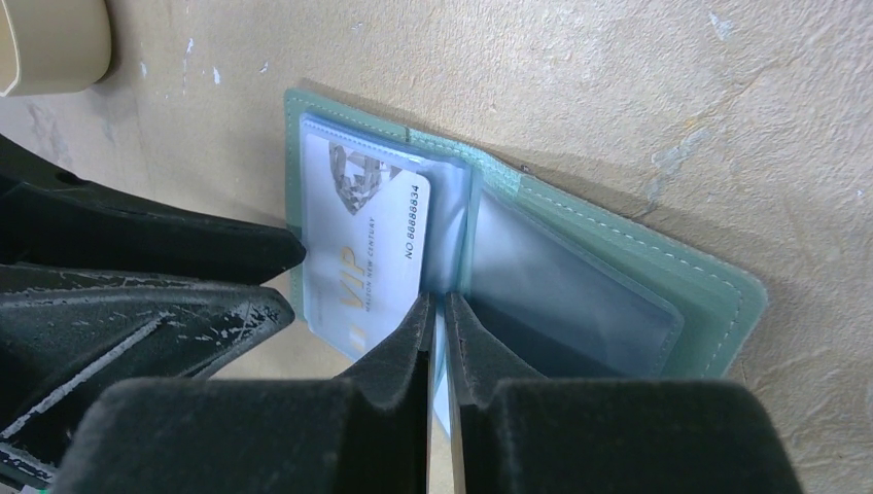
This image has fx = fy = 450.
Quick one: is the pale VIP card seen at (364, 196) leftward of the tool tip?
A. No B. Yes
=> B
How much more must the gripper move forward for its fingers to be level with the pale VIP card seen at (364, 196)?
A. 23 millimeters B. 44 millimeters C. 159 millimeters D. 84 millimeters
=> A
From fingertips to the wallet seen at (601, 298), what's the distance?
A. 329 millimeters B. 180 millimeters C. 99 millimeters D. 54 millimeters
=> D
